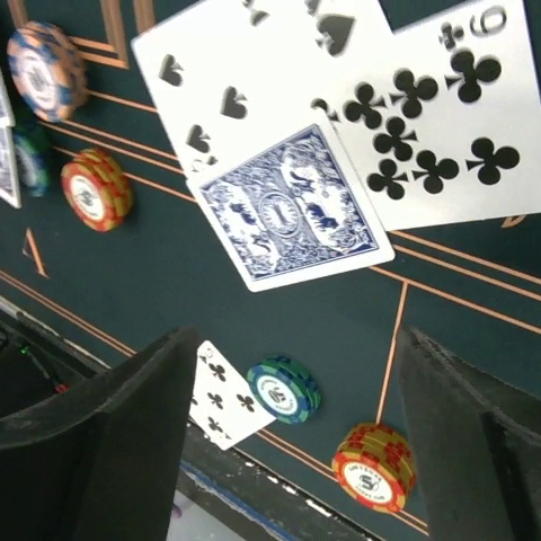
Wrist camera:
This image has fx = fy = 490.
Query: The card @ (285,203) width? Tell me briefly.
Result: Close to 2.4 inches.
